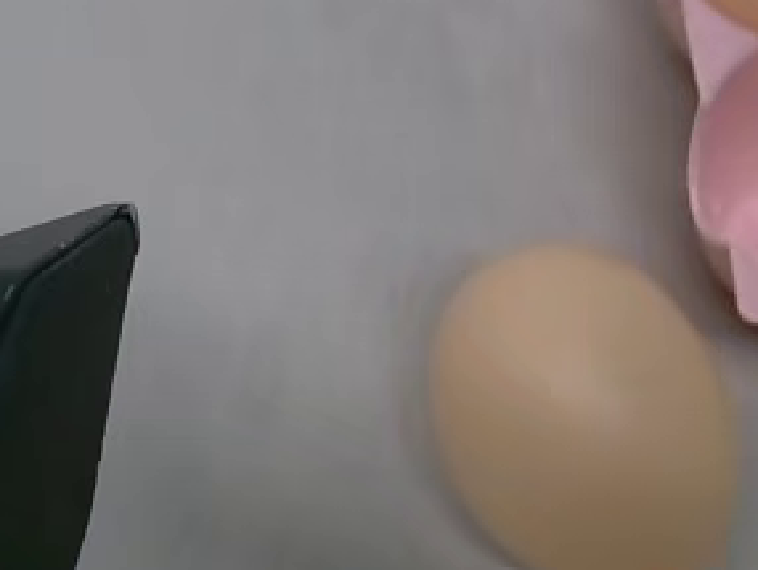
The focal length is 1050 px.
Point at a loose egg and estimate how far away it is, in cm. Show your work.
Pixel: (581, 420)
Endpoints: (430, 421), (735, 421)
Span in the image = 735 - 430 = 305 px
Real span: about 4.4 cm
Distance from the camera = focal length * real span / span in the image = 1050 * 4.4 / 305 = 15.1 cm
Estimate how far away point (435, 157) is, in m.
0.184
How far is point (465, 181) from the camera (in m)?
0.182
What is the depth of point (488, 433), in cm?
14.4
